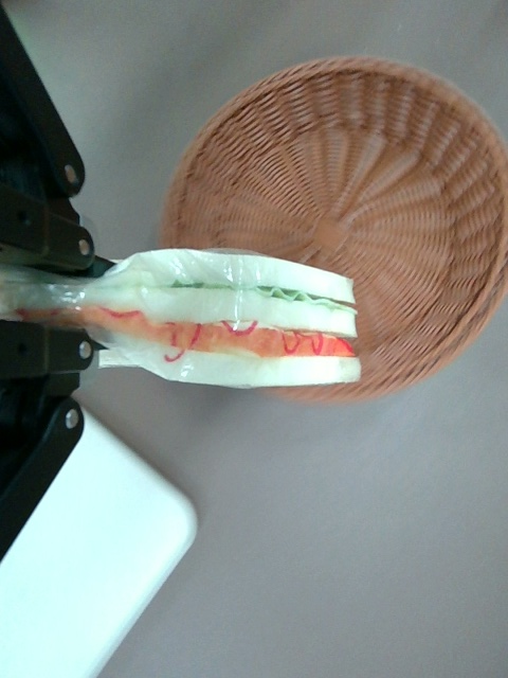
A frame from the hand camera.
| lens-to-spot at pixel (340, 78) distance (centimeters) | 35.5 |
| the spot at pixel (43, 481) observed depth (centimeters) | 9.8 |
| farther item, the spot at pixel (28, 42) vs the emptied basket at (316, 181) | spot at pixel (28, 42) |
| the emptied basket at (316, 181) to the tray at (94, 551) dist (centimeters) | 42.4 |
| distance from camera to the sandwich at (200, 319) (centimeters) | 12.9 |
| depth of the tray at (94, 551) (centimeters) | 41.2 |
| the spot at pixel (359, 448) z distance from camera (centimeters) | 37.0 |
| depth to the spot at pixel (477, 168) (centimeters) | 33.1 |
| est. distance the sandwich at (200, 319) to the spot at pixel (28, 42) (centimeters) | 55.3 |
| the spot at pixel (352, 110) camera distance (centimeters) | 37.4 |
